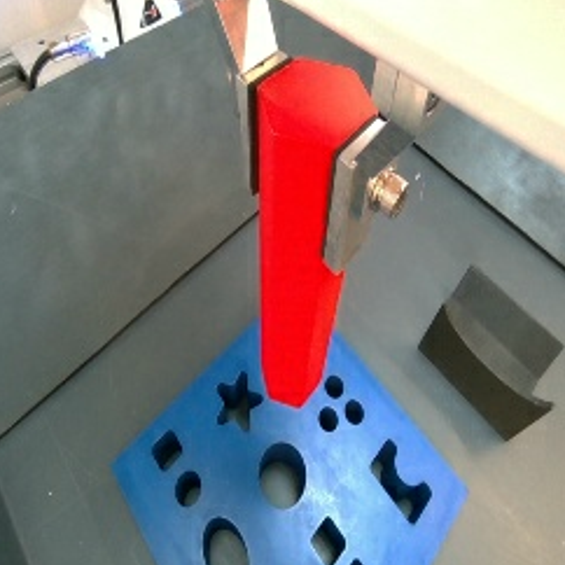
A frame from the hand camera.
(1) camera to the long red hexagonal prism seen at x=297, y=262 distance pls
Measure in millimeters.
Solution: 155
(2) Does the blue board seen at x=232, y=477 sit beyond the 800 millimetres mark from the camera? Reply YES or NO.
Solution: NO
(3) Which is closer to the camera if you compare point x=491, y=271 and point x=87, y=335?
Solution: point x=87, y=335
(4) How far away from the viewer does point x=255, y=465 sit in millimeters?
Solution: 325
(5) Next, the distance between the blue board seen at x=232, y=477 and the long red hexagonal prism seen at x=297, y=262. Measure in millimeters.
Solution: 218
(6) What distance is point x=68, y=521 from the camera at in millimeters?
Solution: 340
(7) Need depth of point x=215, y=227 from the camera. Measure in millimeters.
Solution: 484
